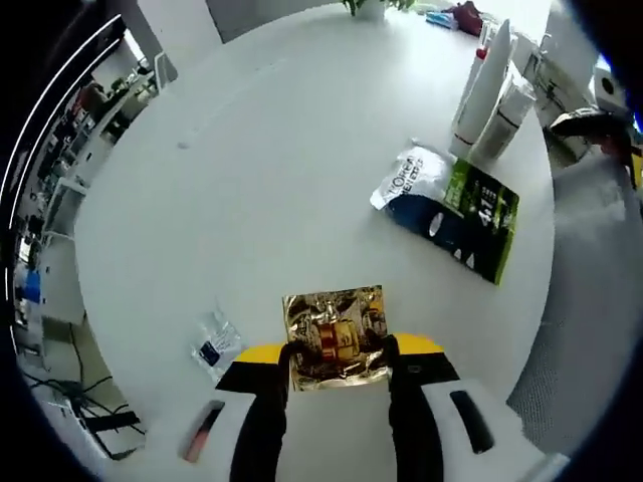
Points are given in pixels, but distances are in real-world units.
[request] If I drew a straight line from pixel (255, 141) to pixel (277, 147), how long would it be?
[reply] 1.6 inches
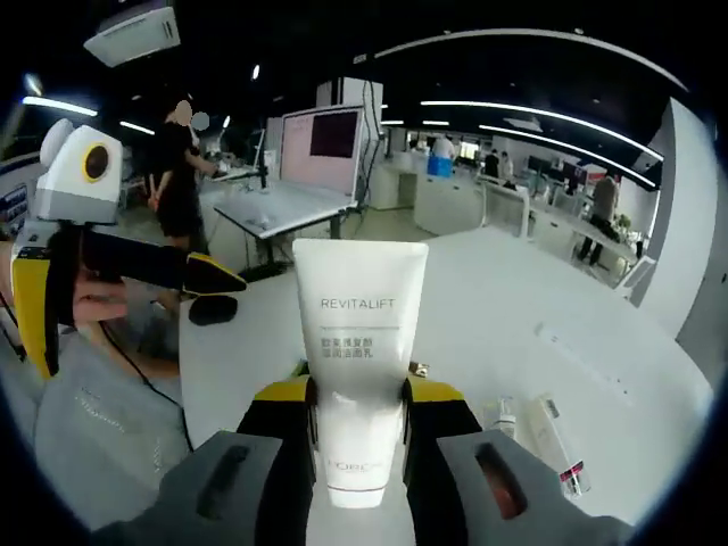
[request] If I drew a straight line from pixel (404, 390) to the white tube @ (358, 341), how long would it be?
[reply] 1.4 inches
